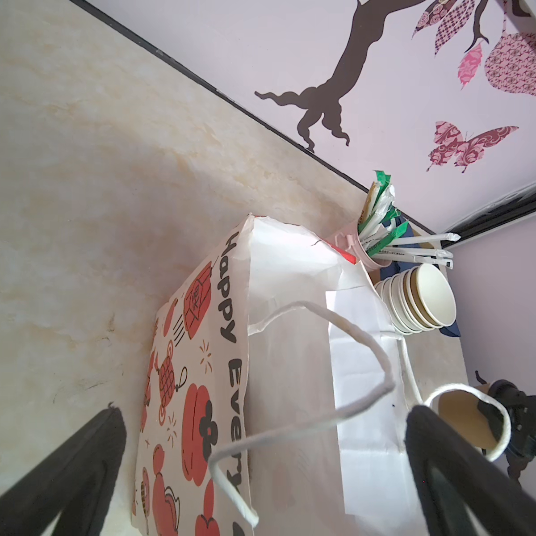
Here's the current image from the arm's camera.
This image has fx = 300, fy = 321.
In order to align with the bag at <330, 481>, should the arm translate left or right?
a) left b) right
b
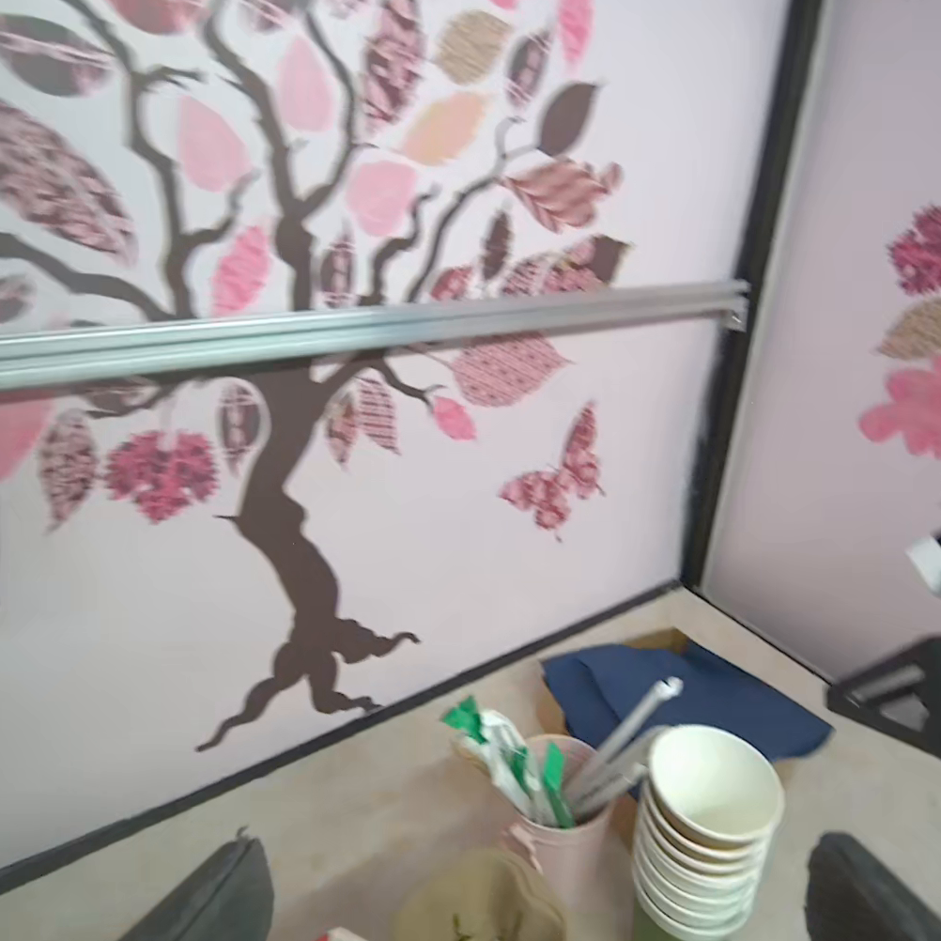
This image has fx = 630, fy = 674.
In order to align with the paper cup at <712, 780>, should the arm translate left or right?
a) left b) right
b
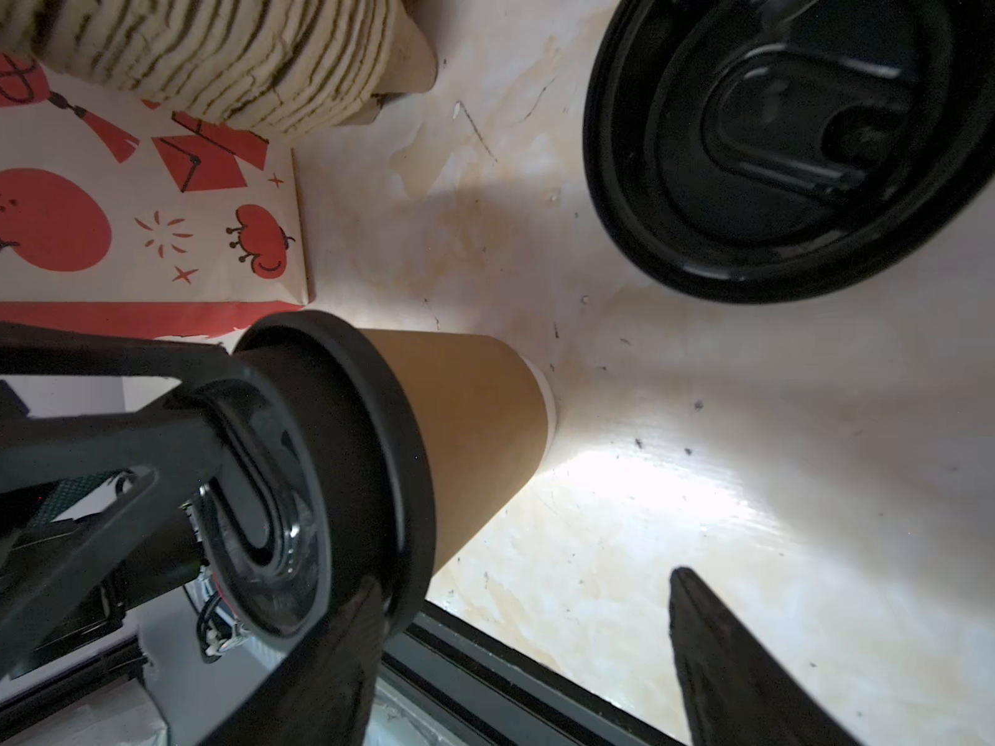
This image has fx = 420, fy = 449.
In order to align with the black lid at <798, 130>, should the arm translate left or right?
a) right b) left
a
